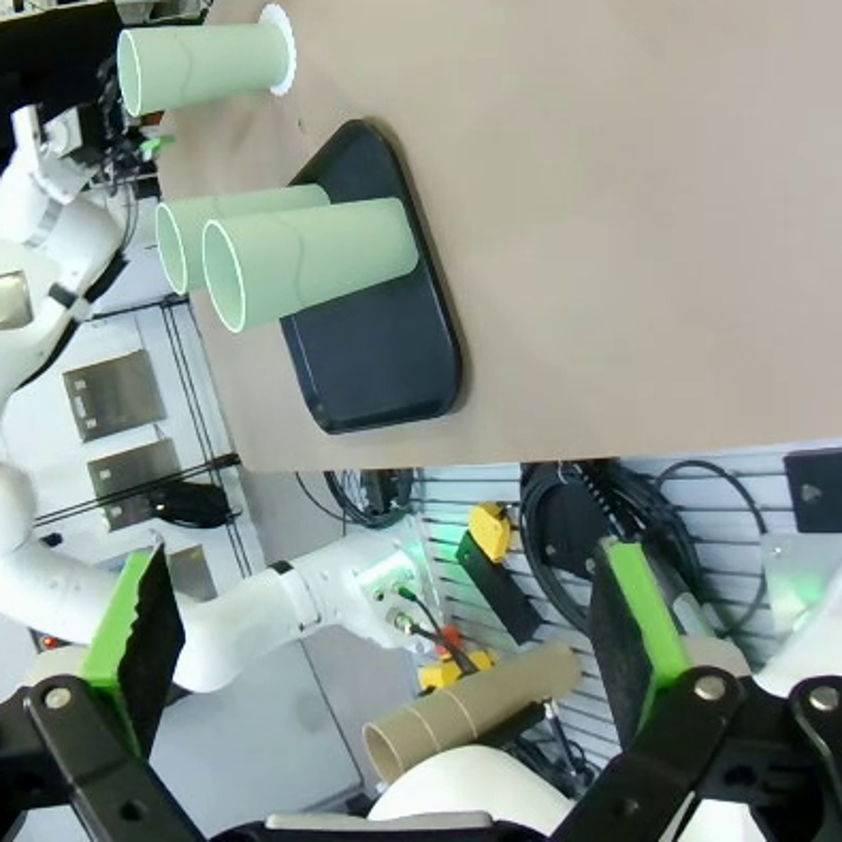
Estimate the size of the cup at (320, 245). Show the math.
Real size ≈ 16.5 cm
Opposite edges: (208, 281), (405, 219)
Size in the image = √((405 − 208)² + (281 − 219)²) = 207 px
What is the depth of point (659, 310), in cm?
41.8
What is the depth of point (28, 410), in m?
4.056
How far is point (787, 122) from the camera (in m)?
0.313
